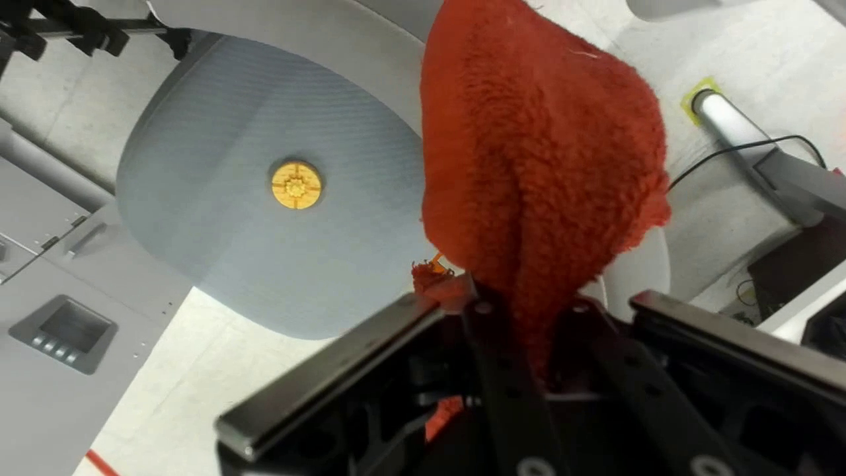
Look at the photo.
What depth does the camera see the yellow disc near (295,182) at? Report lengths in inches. 27.9 inches.
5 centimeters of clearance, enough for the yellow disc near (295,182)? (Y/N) N.
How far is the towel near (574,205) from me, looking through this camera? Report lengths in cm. 13.3 centimeters.
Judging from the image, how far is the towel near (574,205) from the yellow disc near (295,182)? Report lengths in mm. 622 millimeters.
